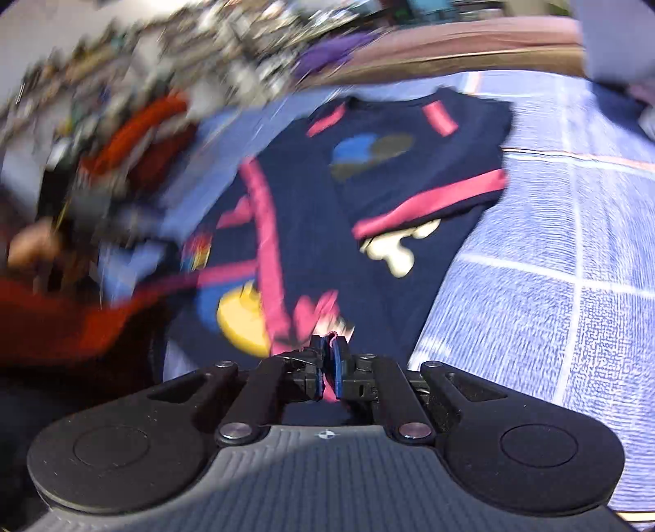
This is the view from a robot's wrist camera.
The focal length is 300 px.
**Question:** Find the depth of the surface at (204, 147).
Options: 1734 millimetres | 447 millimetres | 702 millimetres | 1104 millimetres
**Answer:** 702 millimetres

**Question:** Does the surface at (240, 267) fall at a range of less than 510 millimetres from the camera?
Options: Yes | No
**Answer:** Yes

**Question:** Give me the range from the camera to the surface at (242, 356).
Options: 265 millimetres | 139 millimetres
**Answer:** 265 millimetres

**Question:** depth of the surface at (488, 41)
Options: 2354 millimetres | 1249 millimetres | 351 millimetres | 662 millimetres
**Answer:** 662 millimetres

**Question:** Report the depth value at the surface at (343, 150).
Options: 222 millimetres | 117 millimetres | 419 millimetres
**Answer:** 419 millimetres

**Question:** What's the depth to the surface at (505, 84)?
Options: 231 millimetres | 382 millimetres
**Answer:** 382 millimetres

